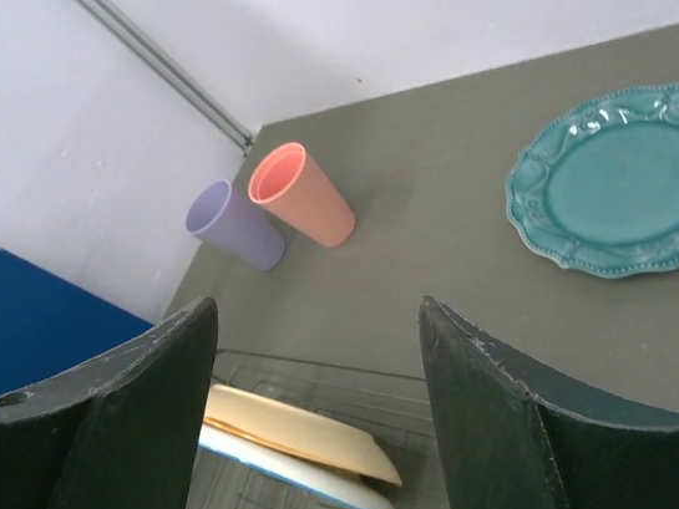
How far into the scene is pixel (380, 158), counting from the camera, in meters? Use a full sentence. Pixel (380, 158) sits 0.683 m from the camera.
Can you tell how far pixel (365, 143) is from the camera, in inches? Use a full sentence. Measured from the camera, pixel (365, 143) is 28.5 in away.
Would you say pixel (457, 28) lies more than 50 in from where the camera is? no
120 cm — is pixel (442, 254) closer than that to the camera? yes
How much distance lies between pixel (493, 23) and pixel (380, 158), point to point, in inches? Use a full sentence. The estimated distance from pixel (380, 158) to pixel (493, 23) is 8.6 in.
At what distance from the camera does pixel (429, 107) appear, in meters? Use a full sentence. Relative to the camera, pixel (429, 107) sits at a depth of 0.680 m.
